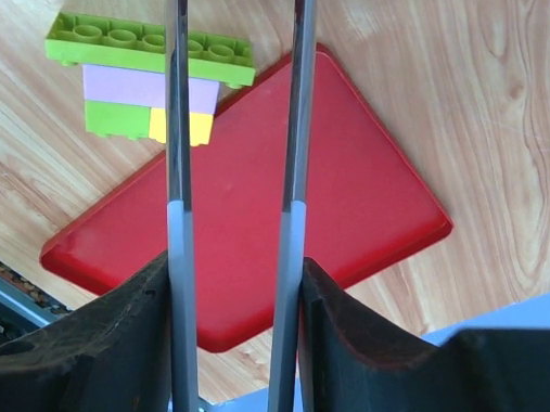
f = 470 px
> Which is the far one, the spot at (135,286) or the spot at (8,124)?
The spot at (8,124) is deeper.
> Which is the far one, the spot at (234,127) or the spot at (155,106)?
The spot at (234,127) is deeper.
> Which is the far one, the spot at (498,44) or the spot at (354,316)?
The spot at (498,44) is deeper.
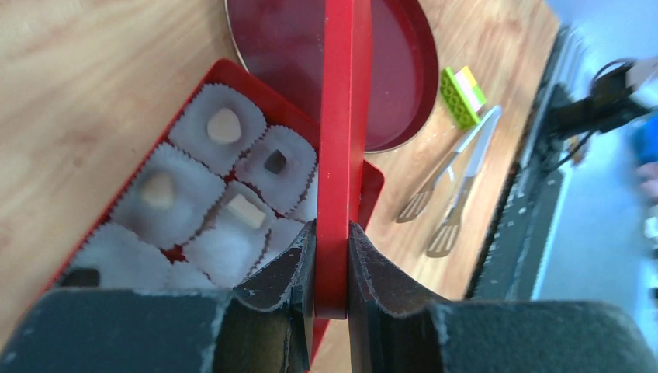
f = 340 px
> Which is the far one, the spot at (263,235) or the spot at (563,243)?
The spot at (563,243) is deeper.
> Which is the far one, the spot at (117,345) or the spot at (519,196)?
The spot at (519,196) is deeper.
> Which is the far one, the spot at (313,195) or the spot at (448,116)?
The spot at (448,116) is deeper.
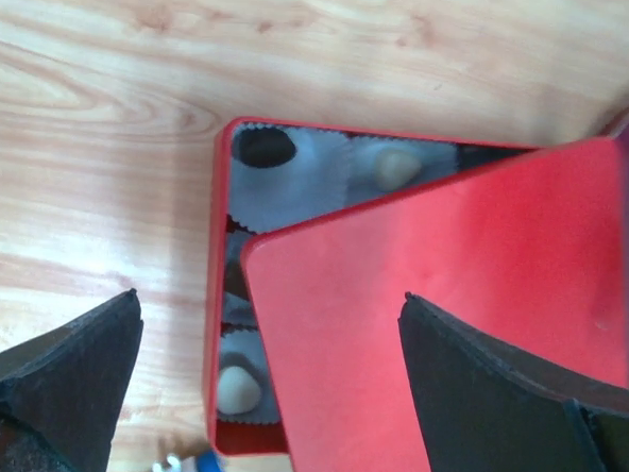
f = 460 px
> Which is the far one, the spot at (510,436) or the spot at (330,134)?
The spot at (330,134) is deeper.
> Which is the far one, the spot at (221,231) or the spot at (240,334)?
The spot at (240,334) is deeper.
